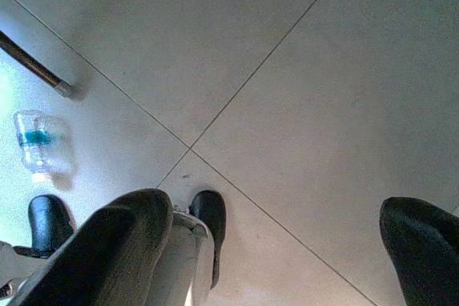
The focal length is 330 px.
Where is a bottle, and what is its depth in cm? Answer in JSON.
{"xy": [42, 134], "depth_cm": 60.6}
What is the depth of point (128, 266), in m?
0.07
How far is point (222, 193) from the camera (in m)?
0.63
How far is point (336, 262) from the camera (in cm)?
63.0
